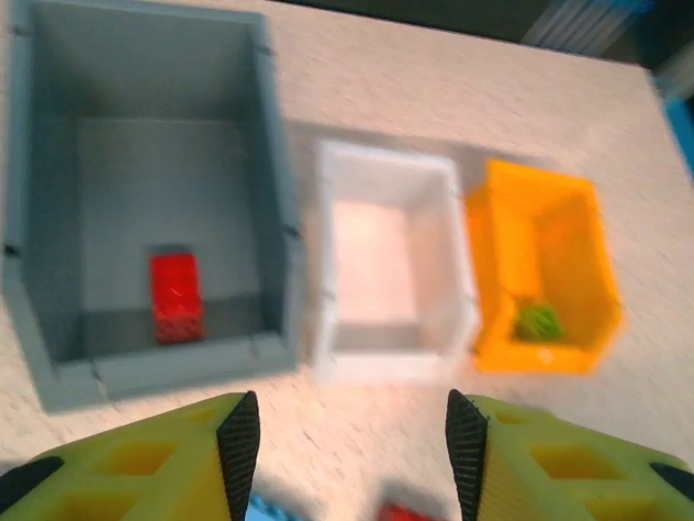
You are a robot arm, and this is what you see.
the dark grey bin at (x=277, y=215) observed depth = 11 inches
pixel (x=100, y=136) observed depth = 14 inches
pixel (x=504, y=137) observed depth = 20 inches
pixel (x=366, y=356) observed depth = 12 inches
